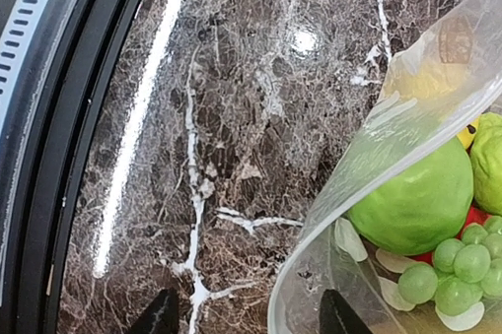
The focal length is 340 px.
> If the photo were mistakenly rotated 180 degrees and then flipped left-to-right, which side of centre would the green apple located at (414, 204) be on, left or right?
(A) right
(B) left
(A) right
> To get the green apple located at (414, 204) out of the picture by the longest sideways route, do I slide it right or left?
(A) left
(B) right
(A) left
